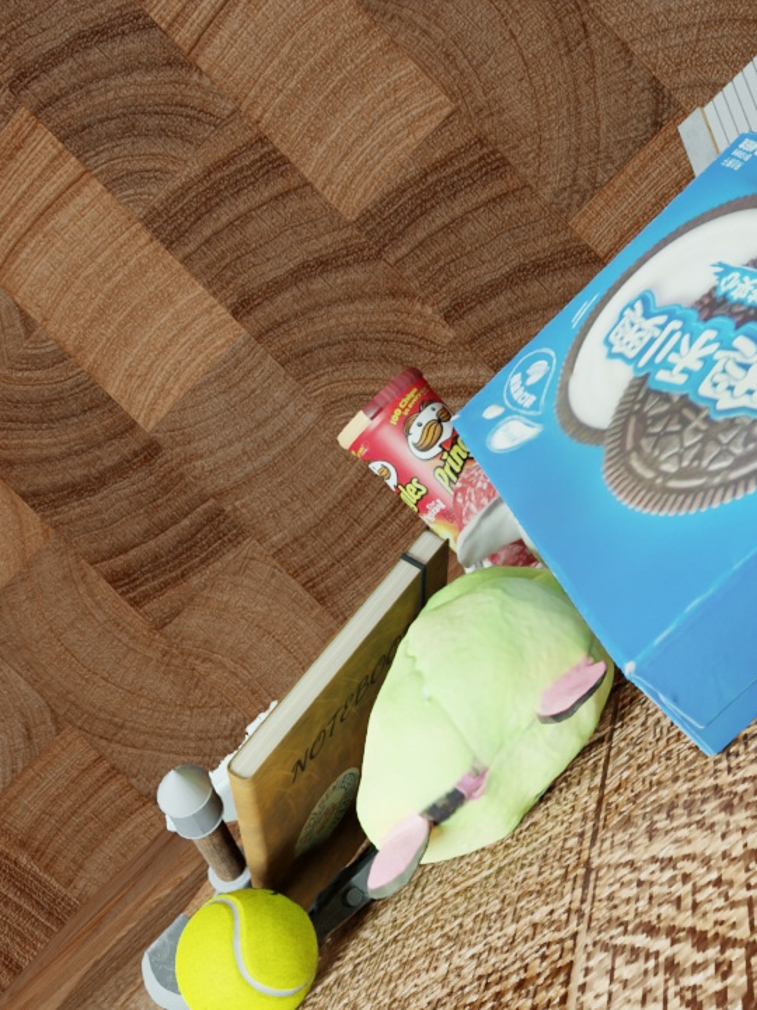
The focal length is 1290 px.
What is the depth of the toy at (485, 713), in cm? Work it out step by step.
Edge pixels: (592, 629), (368, 890)
Actual size ≈ 16.1 cm
Size in the image = √((592 - 368)² + (890 - 629)²) = 344 px
Depth = focal length · actual size / size in the image = 1290 · 16.1 / 344 = 60.4 cm
